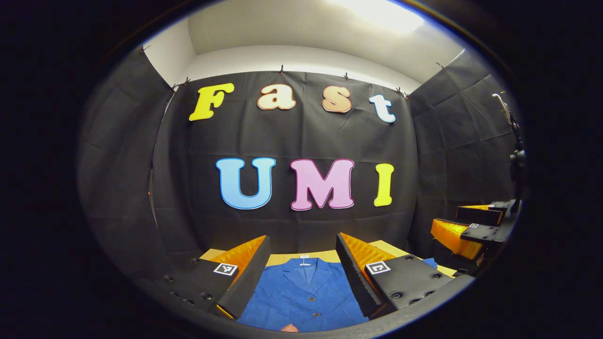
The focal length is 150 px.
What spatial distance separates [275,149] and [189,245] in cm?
93.2

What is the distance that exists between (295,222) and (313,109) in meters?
0.751

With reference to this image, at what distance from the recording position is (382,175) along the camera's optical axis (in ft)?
2.786

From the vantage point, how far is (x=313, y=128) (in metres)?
0.826

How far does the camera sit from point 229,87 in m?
0.777

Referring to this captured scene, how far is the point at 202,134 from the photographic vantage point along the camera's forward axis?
760mm

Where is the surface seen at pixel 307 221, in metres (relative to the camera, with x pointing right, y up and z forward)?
(0.035, -0.309, 0.810)

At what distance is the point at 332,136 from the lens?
32.85 inches

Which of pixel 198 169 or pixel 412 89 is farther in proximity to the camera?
pixel 412 89

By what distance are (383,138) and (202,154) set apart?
113.4 centimetres

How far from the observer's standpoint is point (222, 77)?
2.558ft

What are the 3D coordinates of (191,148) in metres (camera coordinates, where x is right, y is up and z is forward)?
(-0.689, 0.182, 0.749)

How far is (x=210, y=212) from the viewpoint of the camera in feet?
2.474

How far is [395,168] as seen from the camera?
85.9 centimetres

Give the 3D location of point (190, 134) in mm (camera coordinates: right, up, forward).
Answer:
(-716, 288, 749)

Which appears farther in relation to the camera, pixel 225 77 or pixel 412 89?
pixel 412 89

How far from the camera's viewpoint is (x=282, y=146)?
80.9 cm

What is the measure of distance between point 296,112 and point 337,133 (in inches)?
10.86

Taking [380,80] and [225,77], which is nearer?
[225,77]

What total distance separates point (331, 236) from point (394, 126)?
933mm

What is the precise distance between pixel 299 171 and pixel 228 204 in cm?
45.4
